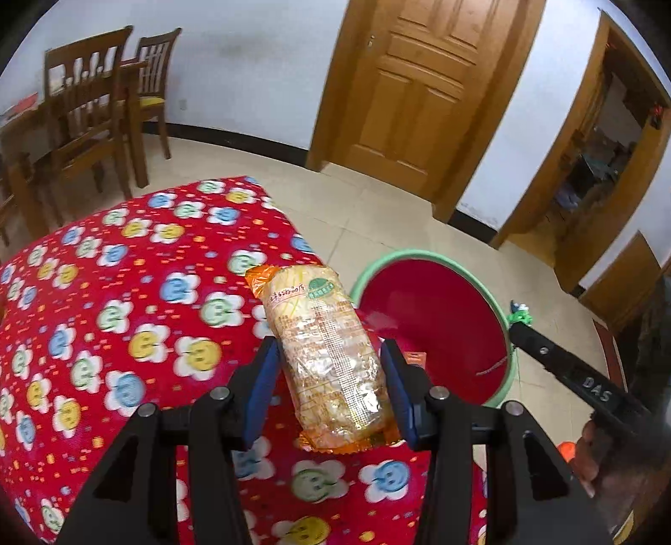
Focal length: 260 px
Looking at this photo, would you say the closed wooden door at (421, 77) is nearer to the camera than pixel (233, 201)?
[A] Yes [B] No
[B] No
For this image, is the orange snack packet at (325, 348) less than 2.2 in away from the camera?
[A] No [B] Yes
[A] No
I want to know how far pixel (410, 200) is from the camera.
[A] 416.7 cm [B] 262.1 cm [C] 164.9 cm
[C] 164.9 cm
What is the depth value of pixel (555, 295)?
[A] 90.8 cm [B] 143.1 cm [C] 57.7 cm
[B] 143.1 cm
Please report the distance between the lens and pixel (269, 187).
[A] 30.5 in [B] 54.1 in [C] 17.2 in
[B] 54.1 in
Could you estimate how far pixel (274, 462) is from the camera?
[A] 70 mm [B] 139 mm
[B] 139 mm
